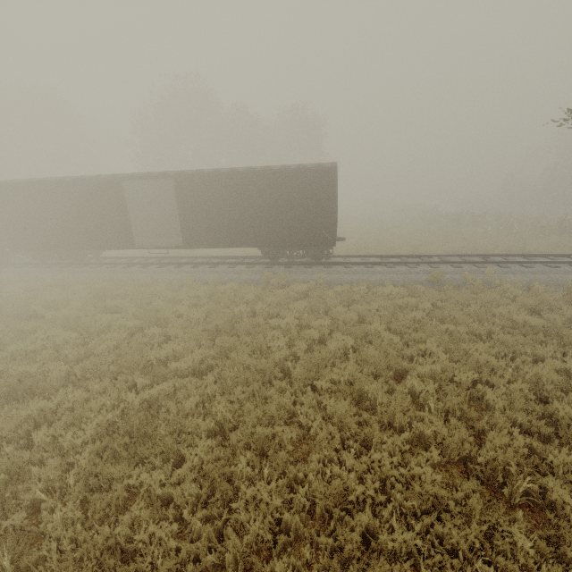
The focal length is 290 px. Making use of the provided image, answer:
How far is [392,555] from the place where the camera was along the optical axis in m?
3.48

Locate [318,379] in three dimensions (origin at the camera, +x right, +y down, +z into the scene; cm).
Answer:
(78, 223, 684)

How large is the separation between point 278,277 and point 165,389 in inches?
306

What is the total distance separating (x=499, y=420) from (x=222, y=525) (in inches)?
202

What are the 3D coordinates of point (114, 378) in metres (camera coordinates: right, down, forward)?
(-4.35, 2.35, 7.27)

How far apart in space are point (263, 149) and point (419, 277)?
26969 millimetres

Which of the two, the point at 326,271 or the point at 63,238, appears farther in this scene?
the point at 63,238

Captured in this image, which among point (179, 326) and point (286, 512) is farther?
point (179, 326)

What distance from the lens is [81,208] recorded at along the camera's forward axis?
15133 mm

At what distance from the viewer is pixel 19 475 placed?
5.00 m

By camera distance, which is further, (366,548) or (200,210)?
(200,210)

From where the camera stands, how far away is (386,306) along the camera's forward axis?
10.3 m

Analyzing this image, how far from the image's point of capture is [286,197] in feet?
44.5

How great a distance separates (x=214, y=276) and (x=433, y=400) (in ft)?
36.4

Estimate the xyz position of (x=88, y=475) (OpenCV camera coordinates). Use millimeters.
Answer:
(-3218, 3072, 4648)

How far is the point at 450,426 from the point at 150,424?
552cm

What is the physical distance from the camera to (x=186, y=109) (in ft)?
99.8

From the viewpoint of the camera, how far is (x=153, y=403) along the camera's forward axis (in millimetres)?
6219

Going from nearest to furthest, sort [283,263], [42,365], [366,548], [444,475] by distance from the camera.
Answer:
[366,548] → [444,475] → [42,365] → [283,263]

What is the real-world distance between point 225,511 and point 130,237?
14686 mm

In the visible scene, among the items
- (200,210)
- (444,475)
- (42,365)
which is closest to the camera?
(444,475)

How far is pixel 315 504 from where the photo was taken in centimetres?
433

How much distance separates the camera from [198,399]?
19.8ft
